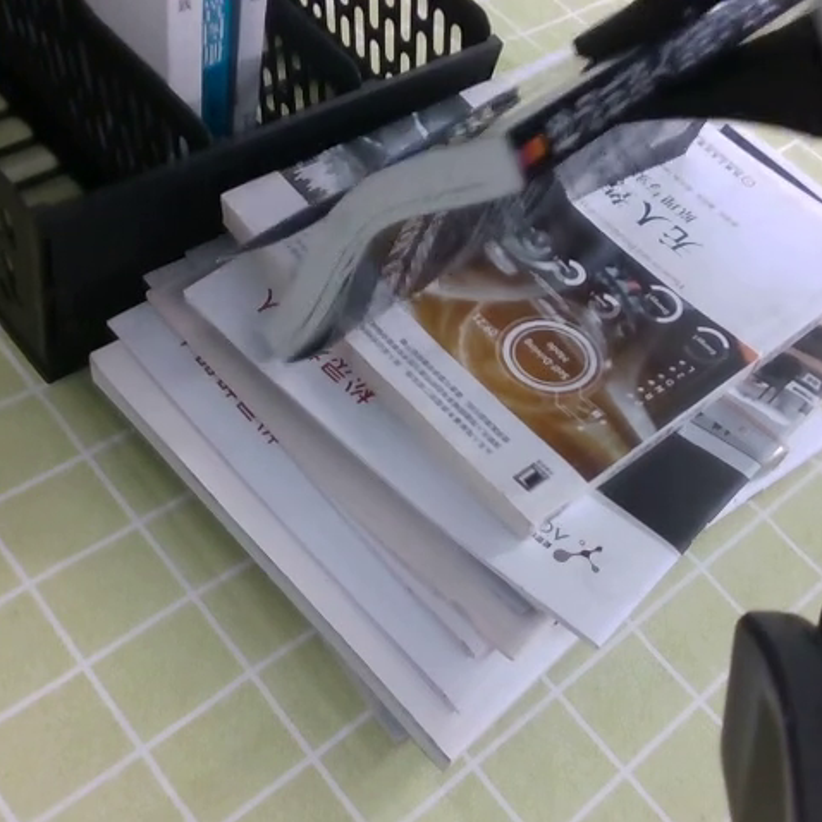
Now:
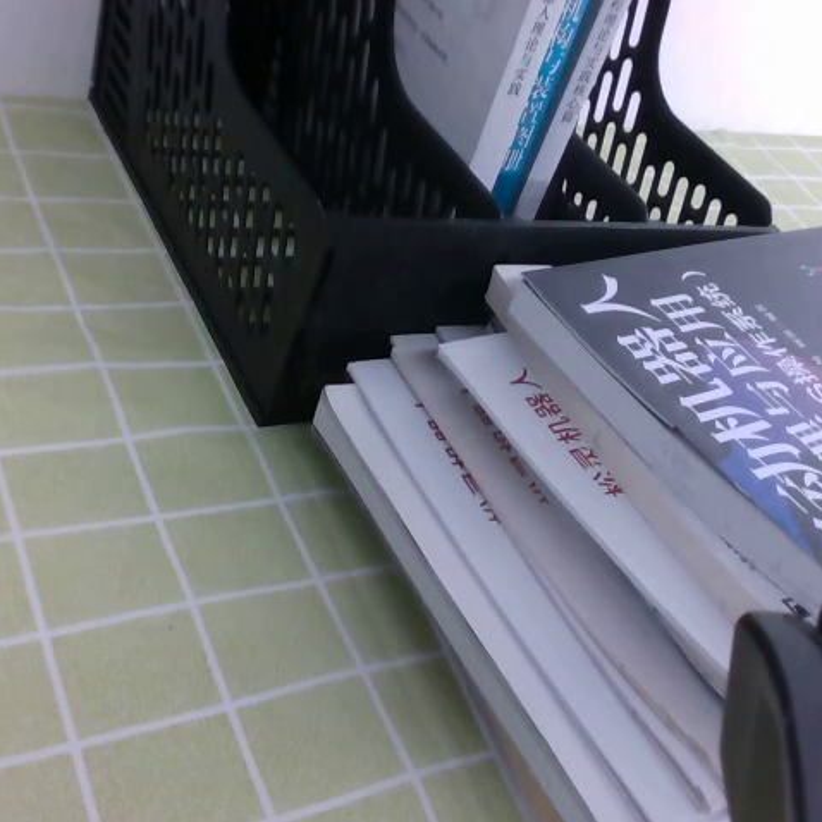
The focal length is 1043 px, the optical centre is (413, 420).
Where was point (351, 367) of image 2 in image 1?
[111, 323]
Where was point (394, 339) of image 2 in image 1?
[147, 278]
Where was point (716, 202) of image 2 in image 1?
[438, 12]
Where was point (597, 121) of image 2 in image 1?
out of view
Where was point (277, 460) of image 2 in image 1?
[74, 412]
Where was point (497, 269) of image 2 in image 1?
[224, 197]
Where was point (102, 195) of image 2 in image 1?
out of view
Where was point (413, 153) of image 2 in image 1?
[114, 65]
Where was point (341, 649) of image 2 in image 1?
[170, 581]
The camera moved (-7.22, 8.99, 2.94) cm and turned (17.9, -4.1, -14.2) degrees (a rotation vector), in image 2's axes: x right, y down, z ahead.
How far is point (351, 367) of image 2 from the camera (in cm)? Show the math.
Same point in image 1: (111, 323)
Lens distortion: small
With the camera's turn undone = (111, 323) rotated by (-17.9, 4.1, 14.2) degrees = (180, 586)
Shift in y = 586 - 367 = 219 px
Pixels from centre = 586 - 420 = 166 px
Depth = (focal length * move down - pixels from centre * move ahead) / shift = (1043 * 8.99 - 166 * 2.94) / 219 = (9376.57 - 488.04) / 219 = 8888.53 / 219 = 40.6 cm
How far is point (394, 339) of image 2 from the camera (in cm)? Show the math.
Same point in image 1: (147, 278)
Lens distortion: small
With the camera's turn undone = (147, 278) rotated by (-17.9, 4.1, 14.2) degrees = (227, 552)
Shift in y = 552 - 339 = 213 px
Pixels from centre = 552 - 420 = 132 px
Depth = (focal length * move down - pixels from centre * move ahead) / shift = (1043 * 8.99 - 132 * 2.94) / 213 = (9376.57 - 388.08) / 213 = 8988.49 / 213 = 42.2 cm
